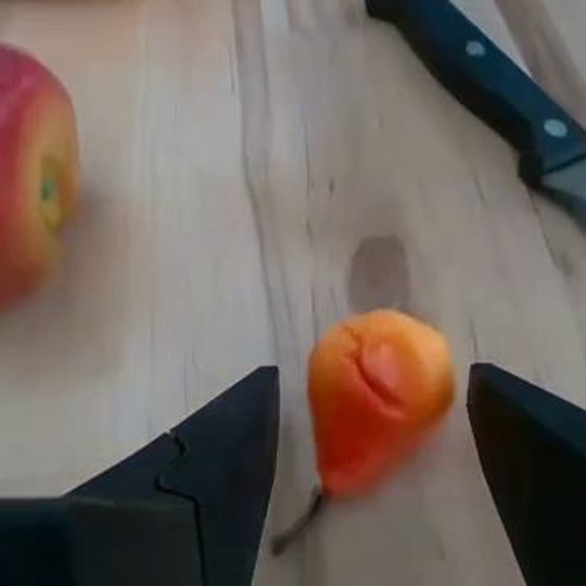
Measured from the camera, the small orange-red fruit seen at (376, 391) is 10.1 centimeters away.
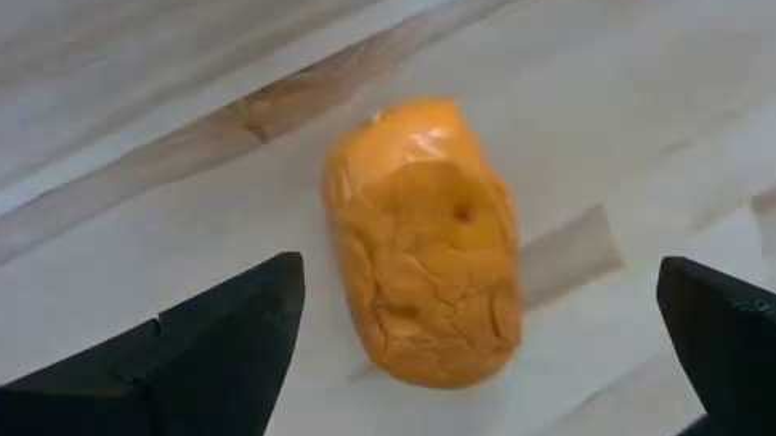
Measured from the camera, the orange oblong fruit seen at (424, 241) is 13.4 centimeters away.
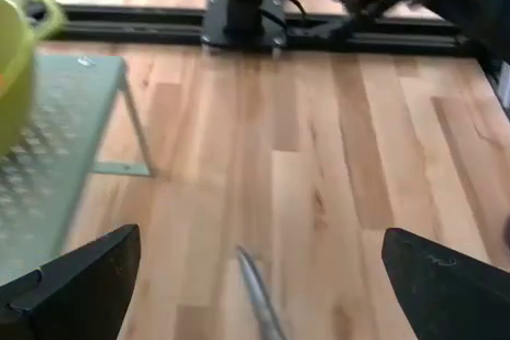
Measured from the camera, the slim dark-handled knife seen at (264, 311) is 32.7 centimeters away.
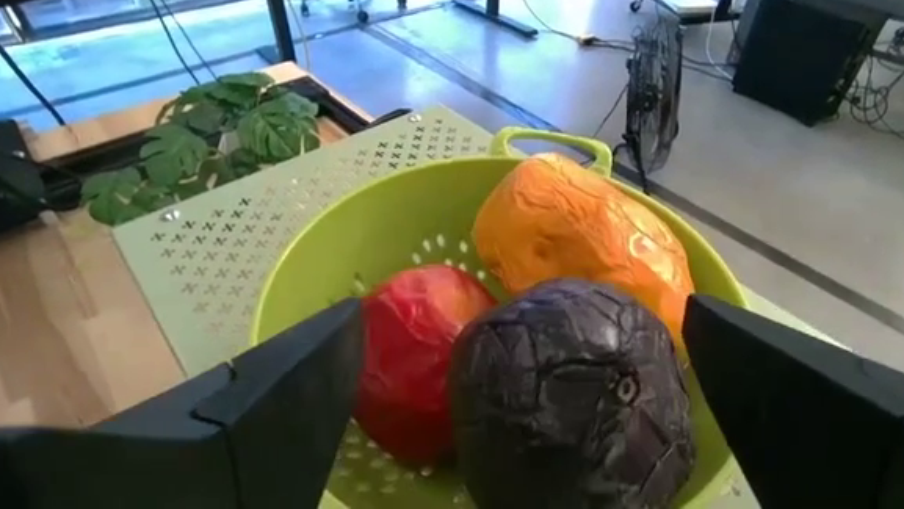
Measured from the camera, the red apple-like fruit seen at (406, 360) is 14.6 centimeters away.
